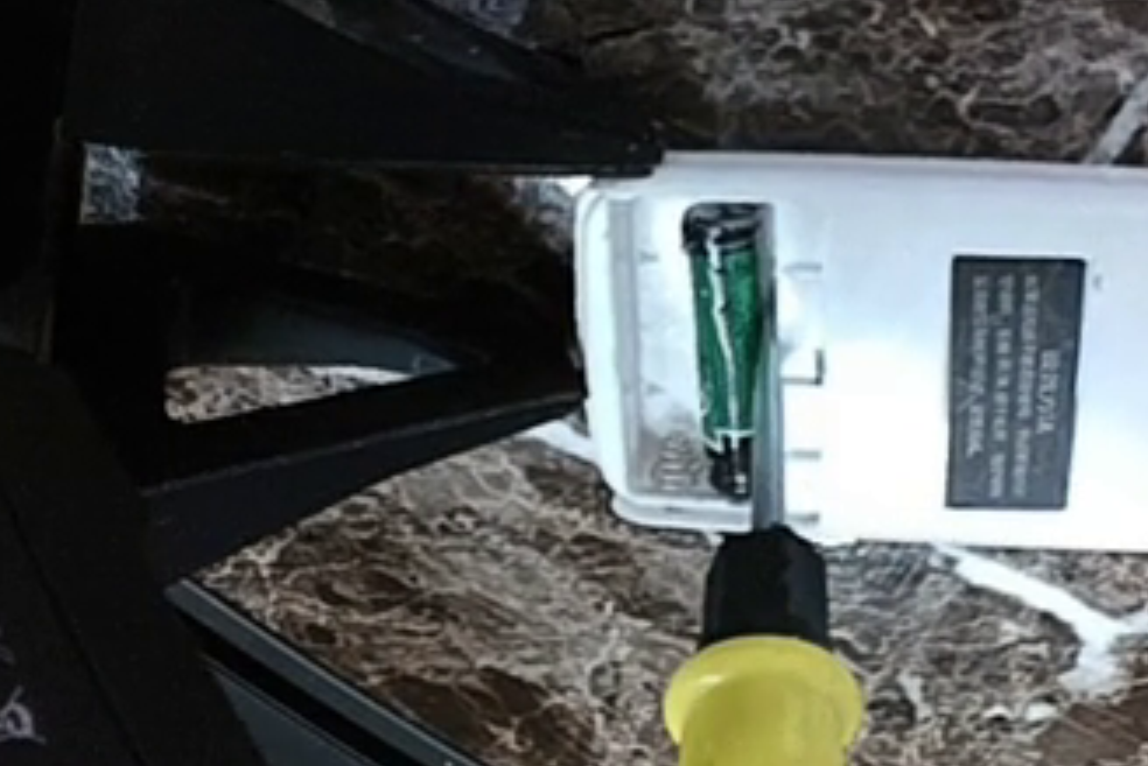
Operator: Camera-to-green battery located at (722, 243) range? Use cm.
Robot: 15.3cm
